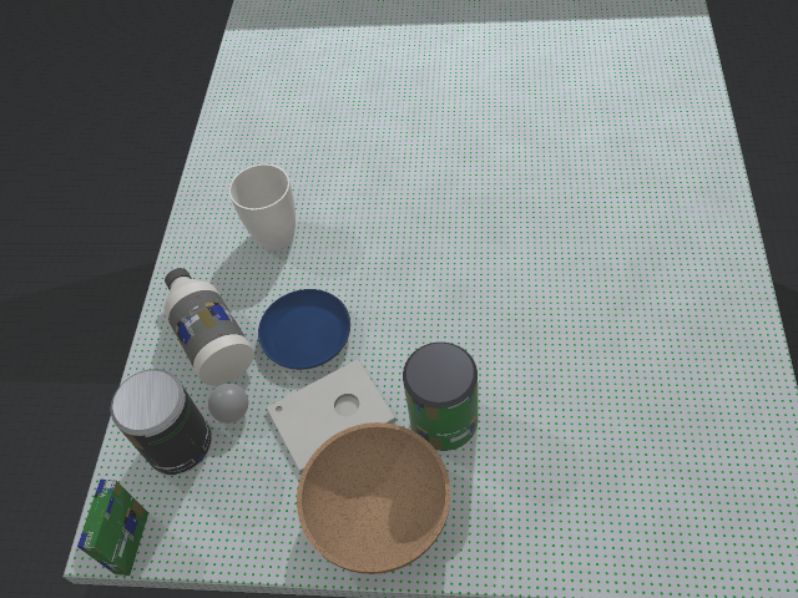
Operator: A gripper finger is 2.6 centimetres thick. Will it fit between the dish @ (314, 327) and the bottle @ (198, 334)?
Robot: nope
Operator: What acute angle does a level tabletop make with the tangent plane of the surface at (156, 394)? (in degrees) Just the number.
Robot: 0
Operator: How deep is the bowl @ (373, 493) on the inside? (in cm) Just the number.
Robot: 5.1
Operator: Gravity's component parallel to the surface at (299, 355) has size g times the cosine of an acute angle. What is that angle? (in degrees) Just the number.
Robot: 90
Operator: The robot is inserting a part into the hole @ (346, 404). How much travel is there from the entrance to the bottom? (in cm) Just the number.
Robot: 0.7
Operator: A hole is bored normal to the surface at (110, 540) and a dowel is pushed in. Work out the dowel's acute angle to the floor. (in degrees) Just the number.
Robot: 0
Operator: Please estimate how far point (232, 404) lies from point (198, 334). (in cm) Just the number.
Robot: 8.9
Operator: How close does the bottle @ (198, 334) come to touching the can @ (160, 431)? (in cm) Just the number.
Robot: 3.0
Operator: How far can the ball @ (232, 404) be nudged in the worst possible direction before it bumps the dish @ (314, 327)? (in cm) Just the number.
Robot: 4.8
